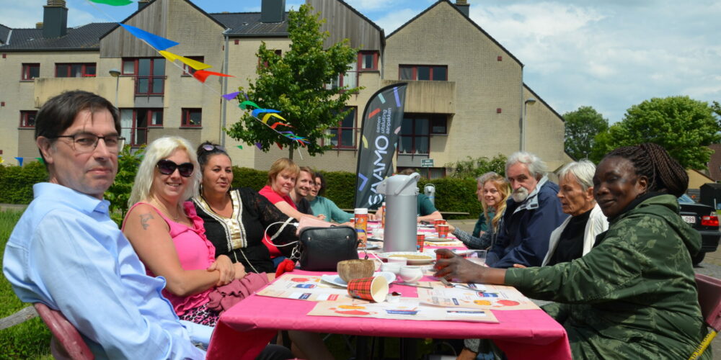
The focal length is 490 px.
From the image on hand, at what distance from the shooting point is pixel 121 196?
5555 mm

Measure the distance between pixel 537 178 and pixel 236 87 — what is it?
2270 centimetres

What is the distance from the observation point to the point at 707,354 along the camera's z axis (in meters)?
2.06

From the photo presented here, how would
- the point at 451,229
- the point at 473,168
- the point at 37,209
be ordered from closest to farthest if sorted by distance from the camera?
the point at 37,209 < the point at 451,229 < the point at 473,168

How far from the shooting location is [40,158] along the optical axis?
65.3 inches

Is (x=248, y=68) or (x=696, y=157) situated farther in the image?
(x=696, y=157)

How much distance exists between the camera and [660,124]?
40750 mm

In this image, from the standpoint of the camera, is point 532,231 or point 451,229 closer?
point 532,231

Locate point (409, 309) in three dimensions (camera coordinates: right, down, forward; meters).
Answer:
(0.18, 0.49, 1.84)

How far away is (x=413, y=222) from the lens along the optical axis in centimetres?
318

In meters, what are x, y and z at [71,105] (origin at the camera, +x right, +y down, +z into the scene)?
(-0.95, -0.25, 1.61)

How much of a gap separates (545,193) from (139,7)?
29634 mm

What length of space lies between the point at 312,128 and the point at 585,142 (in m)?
59.4

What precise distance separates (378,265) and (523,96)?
24.2m

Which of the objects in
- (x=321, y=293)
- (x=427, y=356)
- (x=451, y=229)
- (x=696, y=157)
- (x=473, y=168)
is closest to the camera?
(x=321, y=293)

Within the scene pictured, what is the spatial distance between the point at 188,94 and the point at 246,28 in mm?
4644

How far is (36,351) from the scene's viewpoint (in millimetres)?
3662

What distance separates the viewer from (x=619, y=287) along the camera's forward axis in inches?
75.8

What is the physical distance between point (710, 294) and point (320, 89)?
16178 millimetres

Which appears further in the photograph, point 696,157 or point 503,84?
point 696,157

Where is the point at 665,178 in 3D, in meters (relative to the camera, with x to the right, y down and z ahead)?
(1.35, -0.01, 2.16)

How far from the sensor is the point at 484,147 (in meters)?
25.0

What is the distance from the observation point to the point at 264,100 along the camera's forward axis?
55.6 ft
